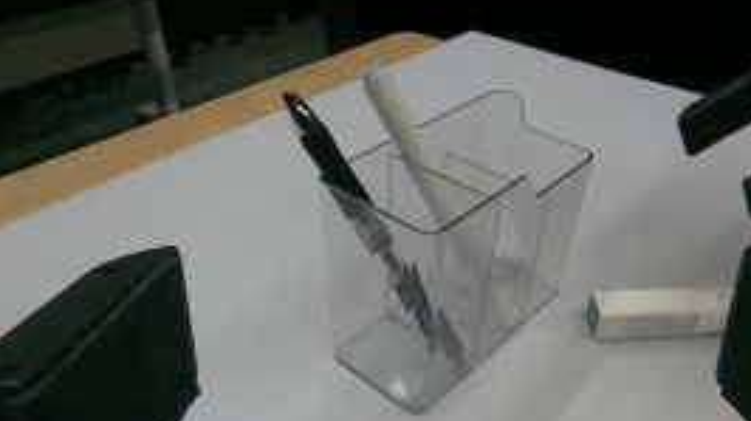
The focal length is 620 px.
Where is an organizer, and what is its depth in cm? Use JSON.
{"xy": [484, 255], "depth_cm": 25.2}
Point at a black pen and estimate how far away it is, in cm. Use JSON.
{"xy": [317, 142], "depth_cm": 23.2}
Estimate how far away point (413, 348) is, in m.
0.259
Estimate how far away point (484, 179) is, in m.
0.296
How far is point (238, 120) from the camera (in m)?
0.547
